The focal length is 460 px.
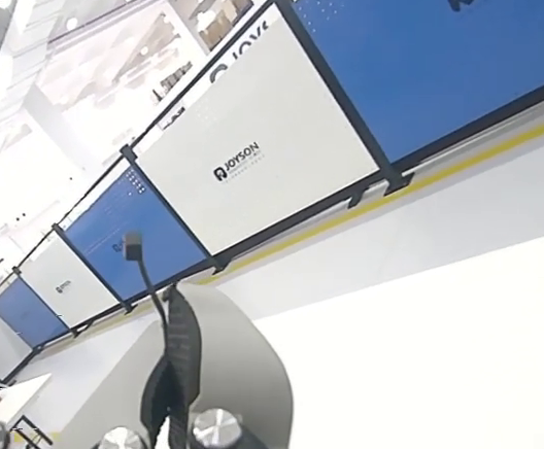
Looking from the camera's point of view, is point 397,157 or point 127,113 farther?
point 127,113

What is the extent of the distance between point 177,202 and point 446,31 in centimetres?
179.1

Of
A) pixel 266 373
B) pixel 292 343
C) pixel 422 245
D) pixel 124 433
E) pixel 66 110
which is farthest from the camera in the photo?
pixel 66 110

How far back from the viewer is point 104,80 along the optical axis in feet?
19.41

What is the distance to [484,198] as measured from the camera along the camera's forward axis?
2009 mm

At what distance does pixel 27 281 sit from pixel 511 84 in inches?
161.56

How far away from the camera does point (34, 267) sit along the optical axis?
412.1 centimetres

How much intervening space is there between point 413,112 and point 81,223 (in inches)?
101.03

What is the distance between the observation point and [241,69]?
2665 millimetres

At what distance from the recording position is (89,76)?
5820 mm

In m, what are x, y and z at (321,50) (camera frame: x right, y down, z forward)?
(0.204, -0.786, 2.462)

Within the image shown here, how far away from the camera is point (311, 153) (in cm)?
275.3

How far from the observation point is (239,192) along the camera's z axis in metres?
3.03

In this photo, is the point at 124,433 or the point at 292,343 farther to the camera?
the point at 292,343

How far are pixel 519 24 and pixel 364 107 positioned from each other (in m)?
0.65

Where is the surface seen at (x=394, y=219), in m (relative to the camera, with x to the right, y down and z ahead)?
(0.556, 0.009, 2.349)

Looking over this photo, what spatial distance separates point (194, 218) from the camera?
3.26 metres

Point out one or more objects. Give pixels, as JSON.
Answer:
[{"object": "zip tie", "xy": [142, 267]}]
